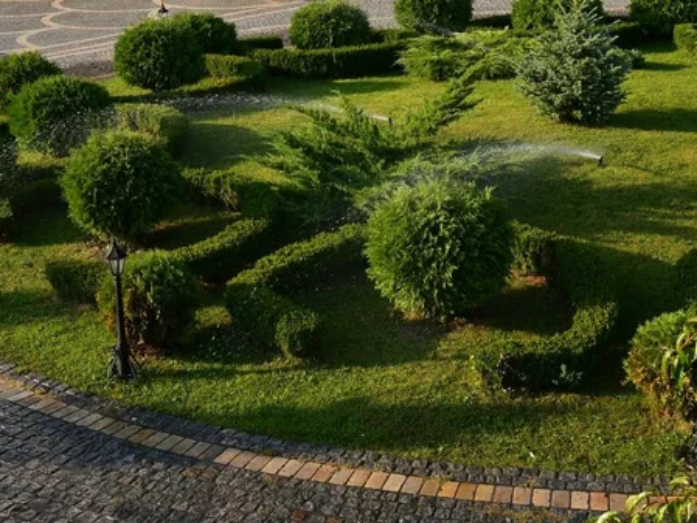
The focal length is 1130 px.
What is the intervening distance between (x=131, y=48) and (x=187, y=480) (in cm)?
1223

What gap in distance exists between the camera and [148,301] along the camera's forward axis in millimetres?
10153

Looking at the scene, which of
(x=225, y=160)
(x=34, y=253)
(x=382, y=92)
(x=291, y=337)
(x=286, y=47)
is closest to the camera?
(x=291, y=337)

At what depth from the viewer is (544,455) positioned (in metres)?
8.55

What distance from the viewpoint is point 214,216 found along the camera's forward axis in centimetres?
1374

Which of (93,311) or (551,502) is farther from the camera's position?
(93,311)

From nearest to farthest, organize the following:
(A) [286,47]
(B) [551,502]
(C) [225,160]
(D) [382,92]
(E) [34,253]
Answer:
(B) [551,502] → (E) [34,253] → (C) [225,160] → (D) [382,92] → (A) [286,47]

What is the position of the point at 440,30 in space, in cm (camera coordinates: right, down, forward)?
(177, -448, 2196)

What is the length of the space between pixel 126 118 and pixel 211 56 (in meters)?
4.20

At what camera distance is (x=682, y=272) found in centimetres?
1085

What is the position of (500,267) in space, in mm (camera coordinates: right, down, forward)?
(1384, 57, 10335)

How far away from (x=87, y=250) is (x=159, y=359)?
3.10 meters

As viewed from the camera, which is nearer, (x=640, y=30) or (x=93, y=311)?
(x=93, y=311)

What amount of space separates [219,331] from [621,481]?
14.0 feet

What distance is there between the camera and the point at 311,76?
21.1 meters

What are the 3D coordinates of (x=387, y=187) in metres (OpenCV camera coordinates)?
(0.40, -0.77, 11.65)

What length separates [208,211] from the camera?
13.9m

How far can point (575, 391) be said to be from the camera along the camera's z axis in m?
9.40

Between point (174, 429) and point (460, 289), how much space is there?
9.39 ft

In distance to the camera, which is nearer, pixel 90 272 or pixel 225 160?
pixel 90 272

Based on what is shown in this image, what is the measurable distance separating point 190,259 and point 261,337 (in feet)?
5.54

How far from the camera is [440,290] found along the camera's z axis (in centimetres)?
1027

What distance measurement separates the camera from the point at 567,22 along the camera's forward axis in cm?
1581
